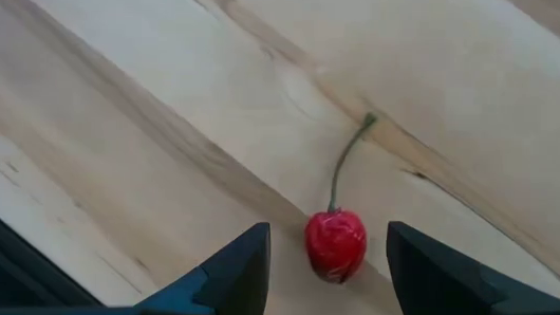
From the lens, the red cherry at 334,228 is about 11.2 centimeters away.
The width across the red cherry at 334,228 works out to 2.0 centimeters.
